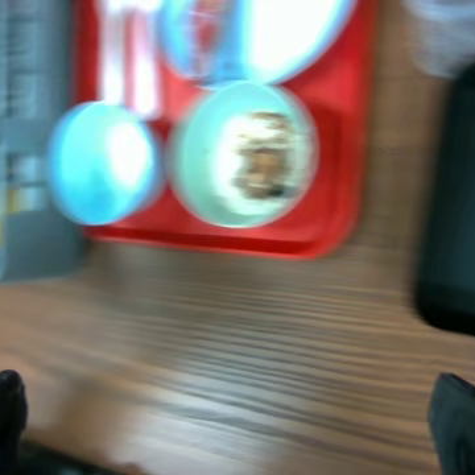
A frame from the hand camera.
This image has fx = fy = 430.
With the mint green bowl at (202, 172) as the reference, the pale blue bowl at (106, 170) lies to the left in the picture.
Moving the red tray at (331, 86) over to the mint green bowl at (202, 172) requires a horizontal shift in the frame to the left.
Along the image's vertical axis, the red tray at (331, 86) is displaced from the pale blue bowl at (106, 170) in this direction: up.
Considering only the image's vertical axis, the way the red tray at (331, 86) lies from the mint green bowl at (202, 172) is up.
